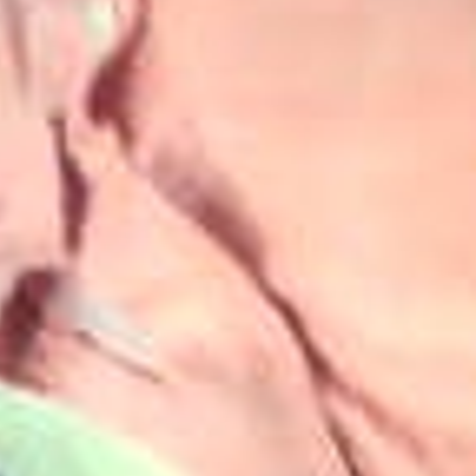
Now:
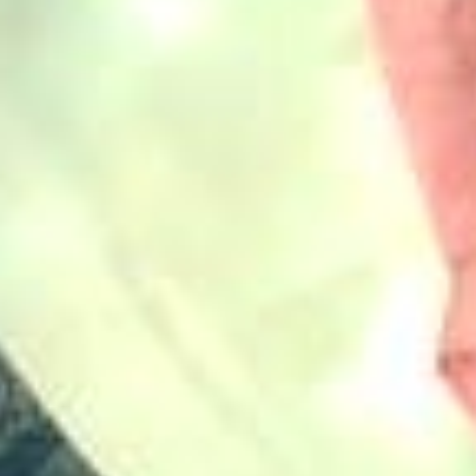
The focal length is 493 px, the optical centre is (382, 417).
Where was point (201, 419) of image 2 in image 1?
out of view
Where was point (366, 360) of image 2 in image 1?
out of view
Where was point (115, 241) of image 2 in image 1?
out of view
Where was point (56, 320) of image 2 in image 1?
out of view
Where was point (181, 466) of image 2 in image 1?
out of view
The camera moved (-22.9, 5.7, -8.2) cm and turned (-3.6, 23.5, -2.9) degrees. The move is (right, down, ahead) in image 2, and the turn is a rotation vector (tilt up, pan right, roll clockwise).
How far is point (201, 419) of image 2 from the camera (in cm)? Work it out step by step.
Same point in image 1: out of view, so can't triangulate
Estimated depth ≈ 28.5 cm
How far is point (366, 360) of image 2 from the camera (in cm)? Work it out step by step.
Same point in image 1: out of view, so can't triangulate
Estimated depth ≈ 24.7 cm
